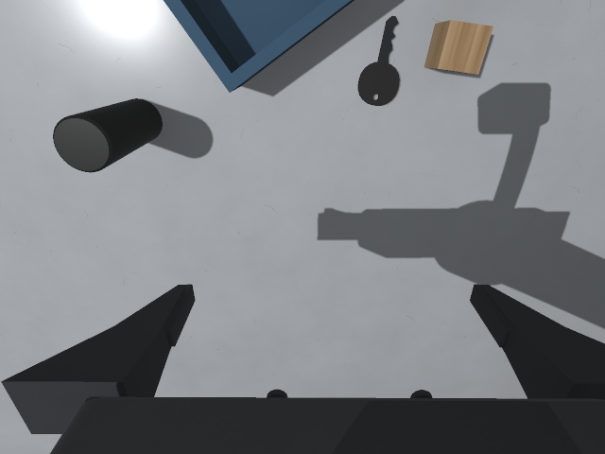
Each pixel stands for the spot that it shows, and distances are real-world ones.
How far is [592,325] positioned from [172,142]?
39.9 centimetres

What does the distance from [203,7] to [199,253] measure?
172 mm

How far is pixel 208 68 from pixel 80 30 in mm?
79

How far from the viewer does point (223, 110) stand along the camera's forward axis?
9.35 inches

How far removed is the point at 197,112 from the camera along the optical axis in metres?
0.238

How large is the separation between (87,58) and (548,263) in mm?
377

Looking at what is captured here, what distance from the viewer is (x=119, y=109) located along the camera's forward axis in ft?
0.647

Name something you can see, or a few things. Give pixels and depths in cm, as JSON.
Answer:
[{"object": "block", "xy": [458, 46], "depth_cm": 20.0}, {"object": "key", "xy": [381, 72], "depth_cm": 22.6}, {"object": "cylinder", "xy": [106, 133], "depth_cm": 17.2}]

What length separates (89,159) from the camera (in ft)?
0.577

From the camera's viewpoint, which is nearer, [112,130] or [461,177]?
[112,130]

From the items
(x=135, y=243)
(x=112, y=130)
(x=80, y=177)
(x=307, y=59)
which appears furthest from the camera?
(x=135, y=243)

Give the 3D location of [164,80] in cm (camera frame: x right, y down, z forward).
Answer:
(-9.0, -9.5, 22.9)

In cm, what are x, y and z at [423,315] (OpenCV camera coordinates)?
(10.9, 8.0, 31.8)

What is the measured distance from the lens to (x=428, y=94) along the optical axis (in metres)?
0.235

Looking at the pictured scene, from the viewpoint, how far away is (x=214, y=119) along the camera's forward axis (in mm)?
240

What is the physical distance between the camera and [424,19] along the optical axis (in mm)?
216

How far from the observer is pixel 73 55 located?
8.74 inches

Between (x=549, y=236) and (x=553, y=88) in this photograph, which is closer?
(x=553, y=88)
